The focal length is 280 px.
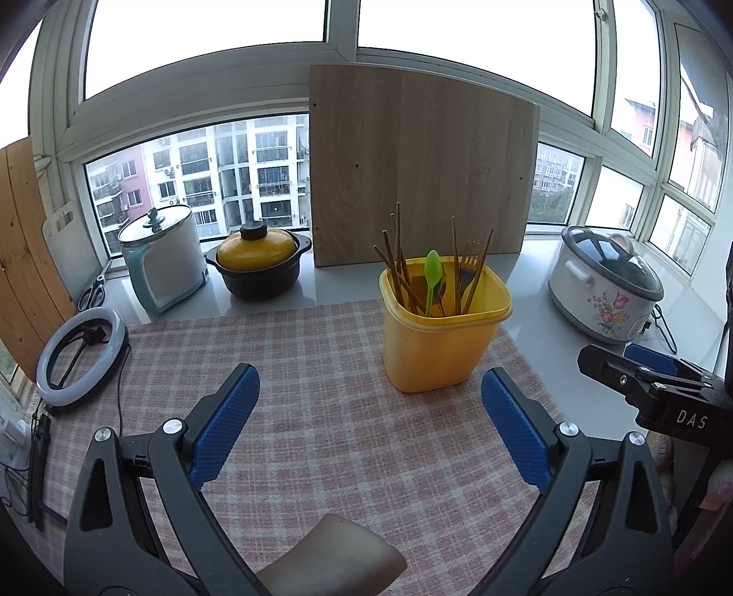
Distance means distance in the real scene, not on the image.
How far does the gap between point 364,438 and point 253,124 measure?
61.8cm

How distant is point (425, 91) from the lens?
0.449 metres

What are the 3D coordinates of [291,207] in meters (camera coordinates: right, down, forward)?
(-0.184, -0.197, 0.646)

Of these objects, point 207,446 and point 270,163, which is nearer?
point 207,446

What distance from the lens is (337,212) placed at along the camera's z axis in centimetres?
54.0

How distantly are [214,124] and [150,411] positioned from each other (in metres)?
0.556

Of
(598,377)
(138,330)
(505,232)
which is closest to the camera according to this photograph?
(598,377)

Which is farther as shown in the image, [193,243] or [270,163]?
[270,163]

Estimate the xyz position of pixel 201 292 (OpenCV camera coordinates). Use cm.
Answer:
(-33.3, 0.5, 49.7)

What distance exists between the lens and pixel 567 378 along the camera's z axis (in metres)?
0.360

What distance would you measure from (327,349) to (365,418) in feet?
0.408

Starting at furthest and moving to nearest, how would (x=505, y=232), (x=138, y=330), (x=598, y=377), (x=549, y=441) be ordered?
(x=505, y=232), (x=138, y=330), (x=598, y=377), (x=549, y=441)

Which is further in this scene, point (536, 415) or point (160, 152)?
point (160, 152)

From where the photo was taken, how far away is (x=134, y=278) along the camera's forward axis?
0.351 m

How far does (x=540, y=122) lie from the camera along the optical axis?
0.550 m

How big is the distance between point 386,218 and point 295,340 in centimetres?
31.0

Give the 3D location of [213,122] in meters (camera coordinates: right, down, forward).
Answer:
(-0.325, -0.351, 0.453)

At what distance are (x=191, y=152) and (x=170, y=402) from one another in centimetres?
51.9

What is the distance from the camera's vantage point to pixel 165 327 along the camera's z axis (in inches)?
16.04

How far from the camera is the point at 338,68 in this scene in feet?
1.302

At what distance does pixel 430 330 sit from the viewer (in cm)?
25.9

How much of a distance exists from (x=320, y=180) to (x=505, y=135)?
1.438 ft

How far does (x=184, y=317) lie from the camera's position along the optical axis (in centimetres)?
43.6
